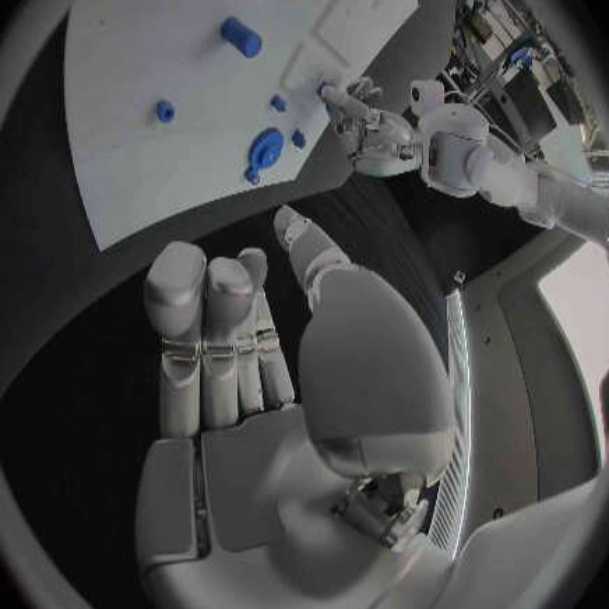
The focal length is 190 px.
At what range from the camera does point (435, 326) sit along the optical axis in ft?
5.49

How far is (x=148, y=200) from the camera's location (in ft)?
0.51

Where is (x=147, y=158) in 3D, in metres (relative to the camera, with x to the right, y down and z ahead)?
(-0.150, -0.112, 0.118)

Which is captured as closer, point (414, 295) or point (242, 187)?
point (242, 187)

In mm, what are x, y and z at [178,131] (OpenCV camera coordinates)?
(-120, -133, 124)

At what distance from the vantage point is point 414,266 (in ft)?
6.09

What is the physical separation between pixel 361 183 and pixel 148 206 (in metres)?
2.04

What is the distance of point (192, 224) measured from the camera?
26.1 cm

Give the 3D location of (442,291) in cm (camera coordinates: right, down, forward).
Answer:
(195.9, -14.0, 225.2)

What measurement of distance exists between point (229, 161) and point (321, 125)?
193mm

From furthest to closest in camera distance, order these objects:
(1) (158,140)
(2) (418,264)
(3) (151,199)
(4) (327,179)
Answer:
(2) (418,264)
(4) (327,179)
(3) (151,199)
(1) (158,140)

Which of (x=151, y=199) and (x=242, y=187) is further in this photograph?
(x=242, y=187)

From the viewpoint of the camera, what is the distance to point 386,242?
1611mm

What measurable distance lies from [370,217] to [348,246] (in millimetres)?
605

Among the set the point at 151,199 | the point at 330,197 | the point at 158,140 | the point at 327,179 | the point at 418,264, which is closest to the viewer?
the point at 158,140

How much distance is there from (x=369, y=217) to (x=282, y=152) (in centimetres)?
150.8

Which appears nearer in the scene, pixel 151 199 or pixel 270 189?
pixel 151 199

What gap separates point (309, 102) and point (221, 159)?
0.494 feet

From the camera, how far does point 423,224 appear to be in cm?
224.4

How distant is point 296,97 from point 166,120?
0.600 ft

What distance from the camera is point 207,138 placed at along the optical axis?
158 mm

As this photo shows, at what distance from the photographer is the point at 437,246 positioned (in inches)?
86.56

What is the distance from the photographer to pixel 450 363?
152.1 centimetres
